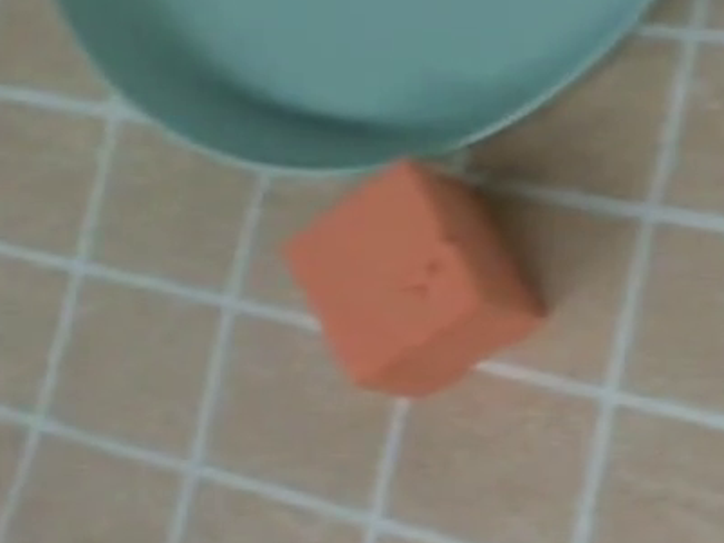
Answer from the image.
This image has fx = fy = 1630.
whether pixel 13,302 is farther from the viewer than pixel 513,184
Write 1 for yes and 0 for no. 1
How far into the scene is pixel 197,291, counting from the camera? 402 mm.
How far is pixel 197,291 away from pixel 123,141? 47 mm.
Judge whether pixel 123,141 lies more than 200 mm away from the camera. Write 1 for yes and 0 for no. 1
